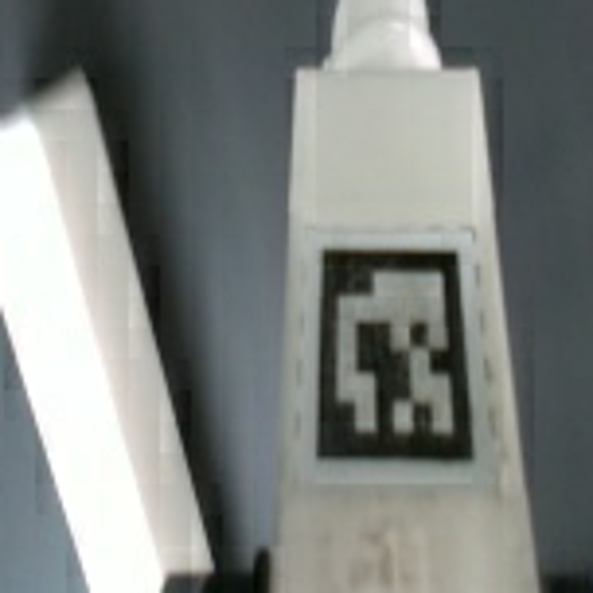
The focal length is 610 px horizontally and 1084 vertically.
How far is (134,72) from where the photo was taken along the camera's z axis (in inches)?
7.20

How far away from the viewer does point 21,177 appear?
0.17m

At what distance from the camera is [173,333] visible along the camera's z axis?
0.657ft

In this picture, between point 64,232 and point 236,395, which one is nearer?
point 64,232

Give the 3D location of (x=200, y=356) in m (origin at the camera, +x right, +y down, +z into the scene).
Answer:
(-0.030, 0.011, 0.201)

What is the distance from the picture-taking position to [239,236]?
190 millimetres

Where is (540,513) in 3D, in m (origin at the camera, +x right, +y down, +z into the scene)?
(0.082, 0.041, 0.201)

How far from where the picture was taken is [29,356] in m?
0.18

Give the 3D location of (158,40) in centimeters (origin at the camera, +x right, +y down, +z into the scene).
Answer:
(-3.9, -4.1, 18.0)

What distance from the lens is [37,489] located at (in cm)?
22.0

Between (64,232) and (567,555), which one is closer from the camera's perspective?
(64,232)

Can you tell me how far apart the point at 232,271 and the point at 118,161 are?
3.8 centimetres

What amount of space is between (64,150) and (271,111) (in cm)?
5.6

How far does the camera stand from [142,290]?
0.20 m

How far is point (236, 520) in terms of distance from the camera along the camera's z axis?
214 millimetres

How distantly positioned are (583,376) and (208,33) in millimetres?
128

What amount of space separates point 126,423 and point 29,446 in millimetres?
54

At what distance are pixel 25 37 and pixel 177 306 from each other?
0.06 m

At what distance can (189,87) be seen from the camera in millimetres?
182

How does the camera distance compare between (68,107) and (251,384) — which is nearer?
(68,107)

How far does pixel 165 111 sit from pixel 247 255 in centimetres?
3.4
